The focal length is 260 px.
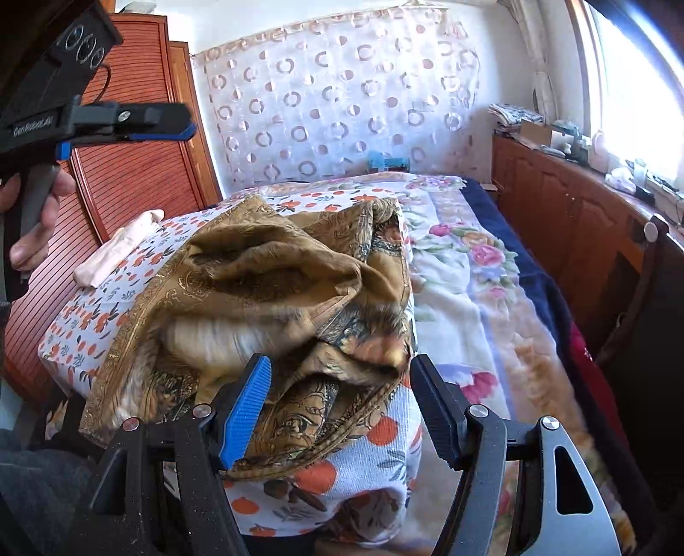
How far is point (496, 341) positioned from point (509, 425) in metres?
0.448

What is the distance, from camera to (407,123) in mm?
1719

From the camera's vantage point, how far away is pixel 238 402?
77 mm

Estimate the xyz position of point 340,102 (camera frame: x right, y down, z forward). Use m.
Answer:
(-0.004, -1.471, 1.687)

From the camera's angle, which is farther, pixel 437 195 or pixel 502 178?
pixel 502 178

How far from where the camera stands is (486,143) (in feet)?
5.453

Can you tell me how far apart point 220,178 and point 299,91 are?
3.601 feet

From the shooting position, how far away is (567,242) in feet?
3.095

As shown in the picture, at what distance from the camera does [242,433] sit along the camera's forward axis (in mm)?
72

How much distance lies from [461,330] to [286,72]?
86.80 inches

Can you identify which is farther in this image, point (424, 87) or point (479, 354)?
point (424, 87)

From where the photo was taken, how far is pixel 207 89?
161.7 centimetres

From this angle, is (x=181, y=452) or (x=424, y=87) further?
(x=424, y=87)

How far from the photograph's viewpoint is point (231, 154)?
6.667ft

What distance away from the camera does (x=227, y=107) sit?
68.64 inches

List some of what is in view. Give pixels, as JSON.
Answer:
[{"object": "orange-print cover", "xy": [107, 308]}]

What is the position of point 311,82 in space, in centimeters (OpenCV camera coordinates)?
(-22.3, -163.0, 158.9)

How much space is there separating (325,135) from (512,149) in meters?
1.421
